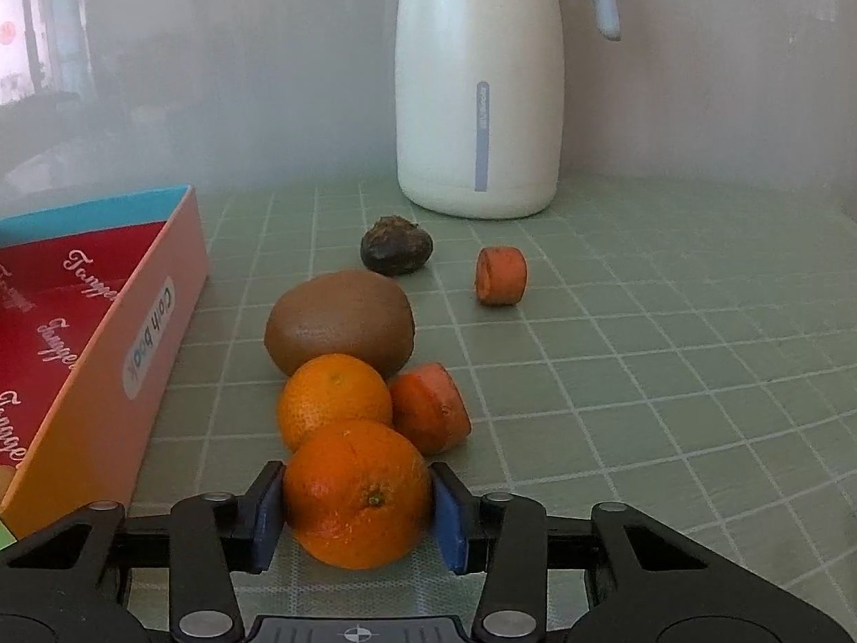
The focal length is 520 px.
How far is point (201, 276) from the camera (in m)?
0.300
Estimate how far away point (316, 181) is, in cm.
46.0
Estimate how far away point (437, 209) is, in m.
0.373
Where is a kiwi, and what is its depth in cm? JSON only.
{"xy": [340, 320], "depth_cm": 19.3}
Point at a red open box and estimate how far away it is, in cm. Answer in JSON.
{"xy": [96, 350], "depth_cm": 15.2}
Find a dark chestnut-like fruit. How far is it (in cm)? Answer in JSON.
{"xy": [397, 246], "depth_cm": 28.9}
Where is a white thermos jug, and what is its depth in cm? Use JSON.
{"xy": [480, 73], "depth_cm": 30.3}
